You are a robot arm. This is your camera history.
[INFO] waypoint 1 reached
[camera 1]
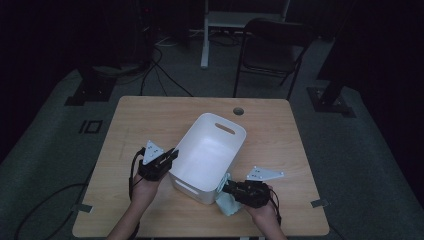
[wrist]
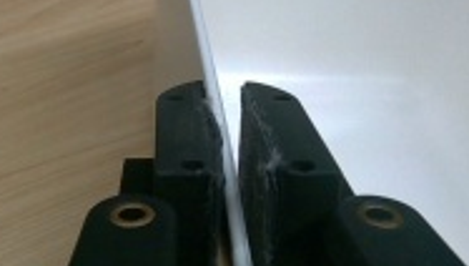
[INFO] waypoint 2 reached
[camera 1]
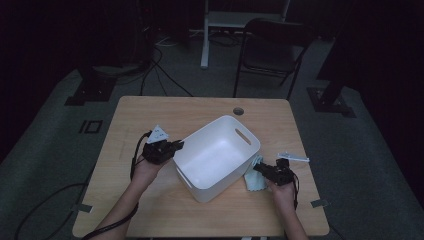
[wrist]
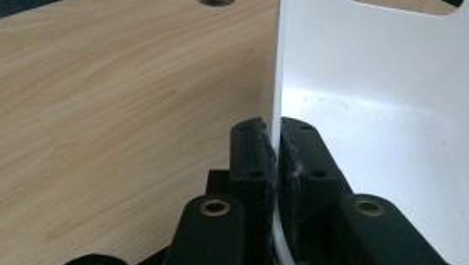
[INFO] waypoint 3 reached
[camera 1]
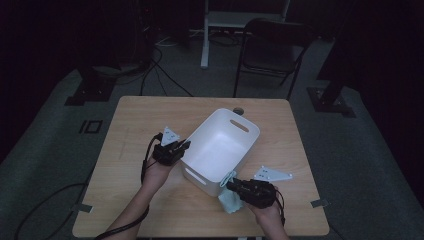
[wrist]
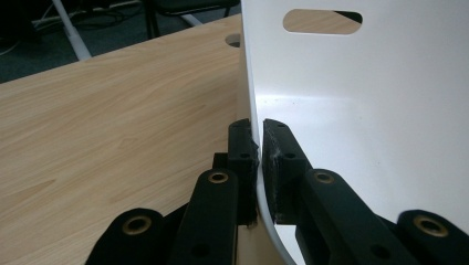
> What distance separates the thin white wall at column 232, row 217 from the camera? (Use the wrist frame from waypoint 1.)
It's about 3.3 inches away.
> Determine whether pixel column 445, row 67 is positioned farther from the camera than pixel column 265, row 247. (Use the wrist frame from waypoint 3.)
yes
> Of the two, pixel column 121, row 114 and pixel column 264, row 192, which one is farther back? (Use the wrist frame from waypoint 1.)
That would be pixel column 121, row 114.
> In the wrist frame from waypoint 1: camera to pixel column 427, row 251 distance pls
Somewhere near 2.7 inches.
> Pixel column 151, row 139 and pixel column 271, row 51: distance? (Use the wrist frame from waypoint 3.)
Roughly 6.6 inches.
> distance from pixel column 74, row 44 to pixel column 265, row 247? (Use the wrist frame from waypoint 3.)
Straight line: 68.3 inches.
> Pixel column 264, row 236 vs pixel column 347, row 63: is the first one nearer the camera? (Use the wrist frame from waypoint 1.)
yes
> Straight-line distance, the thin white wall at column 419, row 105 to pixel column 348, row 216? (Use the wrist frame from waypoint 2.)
Looks like 10.5 inches.
